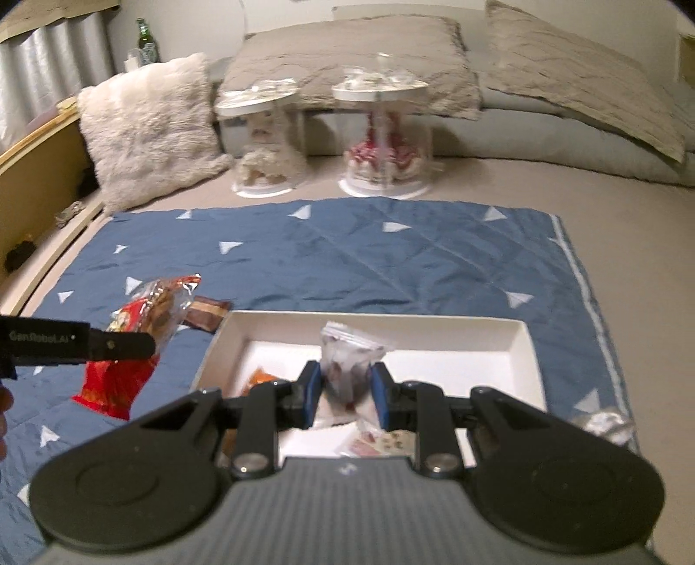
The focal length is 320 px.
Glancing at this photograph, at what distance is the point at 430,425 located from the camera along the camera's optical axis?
73 mm

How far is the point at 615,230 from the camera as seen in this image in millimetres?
482

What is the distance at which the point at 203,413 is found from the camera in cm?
7.5

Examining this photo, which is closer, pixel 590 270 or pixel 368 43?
pixel 590 270

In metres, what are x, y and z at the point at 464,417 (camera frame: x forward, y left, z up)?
(0.084, -0.034, -0.035)

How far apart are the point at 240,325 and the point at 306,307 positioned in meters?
0.089

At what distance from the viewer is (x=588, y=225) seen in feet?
1.633

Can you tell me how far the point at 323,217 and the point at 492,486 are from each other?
1.717 ft

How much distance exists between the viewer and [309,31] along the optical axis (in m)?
0.747

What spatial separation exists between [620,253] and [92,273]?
1.013 metres

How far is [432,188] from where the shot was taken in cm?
63.3

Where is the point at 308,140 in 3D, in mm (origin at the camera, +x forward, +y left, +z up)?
(765, 103, 403)

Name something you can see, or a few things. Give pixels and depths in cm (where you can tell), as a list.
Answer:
- small clear pouch (350,370)
- blue mat (348,257): 46.3 cm
- white tray (526,348): 28.5 cm

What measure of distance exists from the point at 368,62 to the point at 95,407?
86.1 cm

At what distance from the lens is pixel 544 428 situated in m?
0.061

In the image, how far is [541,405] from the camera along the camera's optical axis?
235 mm

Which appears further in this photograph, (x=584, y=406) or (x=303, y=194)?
(x=303, y=194)

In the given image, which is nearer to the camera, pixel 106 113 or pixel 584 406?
pixel 584 406
